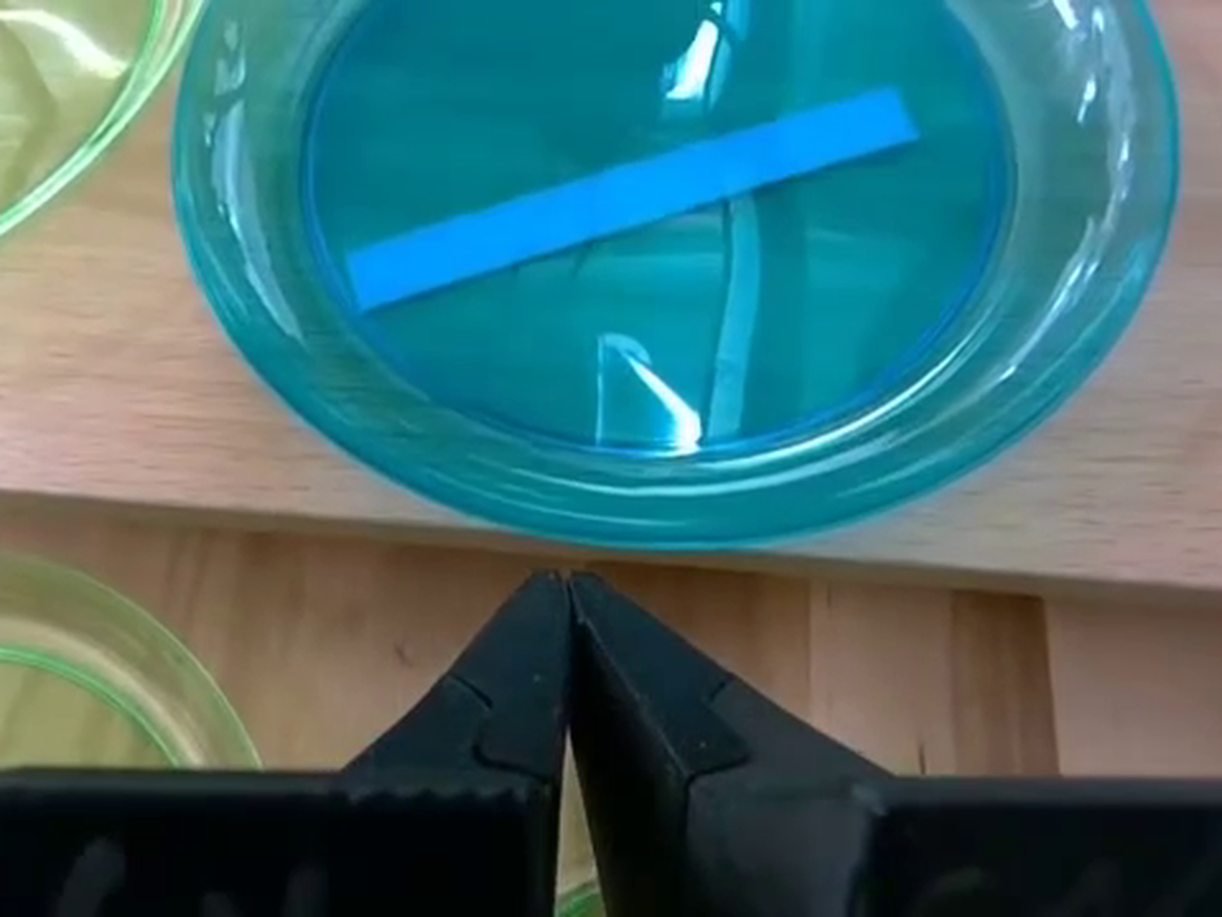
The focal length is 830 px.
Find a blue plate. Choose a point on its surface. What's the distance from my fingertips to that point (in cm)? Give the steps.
Where the fingertips would meet: at (573, 610), depth ≈ 11.0 cm
Blue plate: at (670, 263), depth ≈ 13.7 cm
Forward = object depth − fingertip depth = 13.7 − 11.0 = 2.7 cm
Right of the fingertips ≈ 1.9 cm
Down from the fingertips ≈ -5.3 cm
Total distance = √(forward² + right² + down²) = √(2.7² + 1.9² + (-5.3)²) = 6.2 cm
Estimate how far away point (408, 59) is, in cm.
15.8
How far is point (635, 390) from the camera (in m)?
0.130
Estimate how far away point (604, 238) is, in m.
0.140
